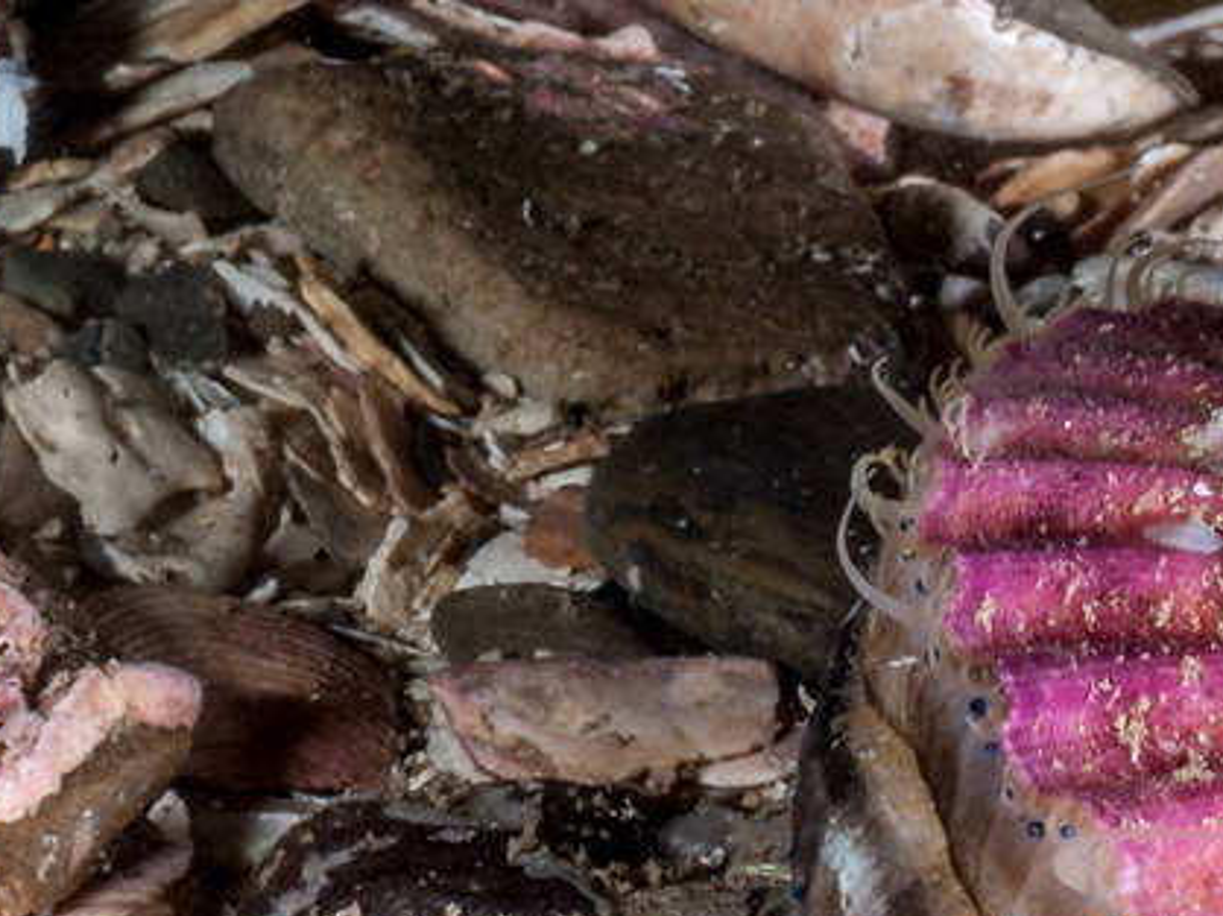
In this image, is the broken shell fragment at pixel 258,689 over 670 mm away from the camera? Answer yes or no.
no

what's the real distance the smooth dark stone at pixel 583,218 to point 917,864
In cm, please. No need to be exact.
12 cm

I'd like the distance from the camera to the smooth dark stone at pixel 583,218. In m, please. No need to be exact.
0.33 m

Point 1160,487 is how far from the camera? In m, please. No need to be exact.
0.23 m

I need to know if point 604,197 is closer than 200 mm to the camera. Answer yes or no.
no

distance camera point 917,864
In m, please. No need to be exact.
0.23 m

